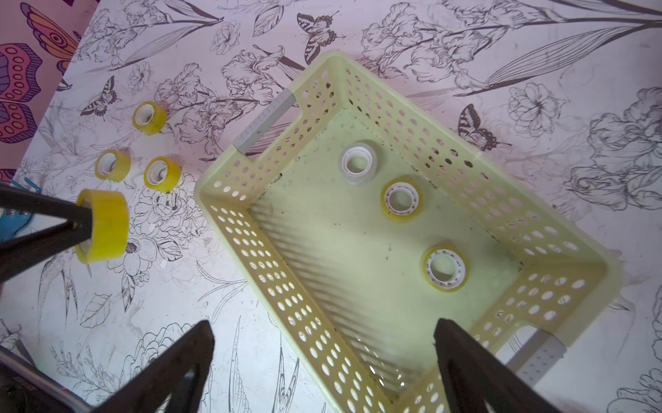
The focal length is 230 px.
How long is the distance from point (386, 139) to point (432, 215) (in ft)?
0.34

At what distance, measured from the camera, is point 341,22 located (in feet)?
1.16

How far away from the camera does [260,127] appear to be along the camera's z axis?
242mm

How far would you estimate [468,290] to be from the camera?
23.9 cm

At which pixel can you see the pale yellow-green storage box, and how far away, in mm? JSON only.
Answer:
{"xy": [286, 286], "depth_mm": 247}

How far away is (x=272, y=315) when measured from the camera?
195 mm

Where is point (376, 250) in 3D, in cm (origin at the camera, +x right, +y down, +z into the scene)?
(5.9, 5.0, 26.7)

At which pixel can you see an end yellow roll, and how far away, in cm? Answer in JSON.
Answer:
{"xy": [444, 268], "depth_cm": 24.9}

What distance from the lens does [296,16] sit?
0.38m

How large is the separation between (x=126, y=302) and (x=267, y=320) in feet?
0.70

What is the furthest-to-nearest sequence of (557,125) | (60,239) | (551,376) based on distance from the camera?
1. (557,125)
2. (551,376)
3. (60,239)

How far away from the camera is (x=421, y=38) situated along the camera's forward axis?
0.32m

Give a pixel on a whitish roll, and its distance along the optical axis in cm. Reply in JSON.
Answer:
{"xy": [358, 163], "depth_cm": 29.0}

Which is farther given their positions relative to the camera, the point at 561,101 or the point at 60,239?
the point at 561,101

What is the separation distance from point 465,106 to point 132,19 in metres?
0.63

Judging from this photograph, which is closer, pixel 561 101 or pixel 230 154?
pixel 230 154

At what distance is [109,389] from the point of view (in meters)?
0.30

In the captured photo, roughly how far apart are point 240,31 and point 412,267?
1.441 feet

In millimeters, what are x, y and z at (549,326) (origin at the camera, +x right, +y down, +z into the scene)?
(154, 79, 159)

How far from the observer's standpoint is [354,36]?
13.51 inches
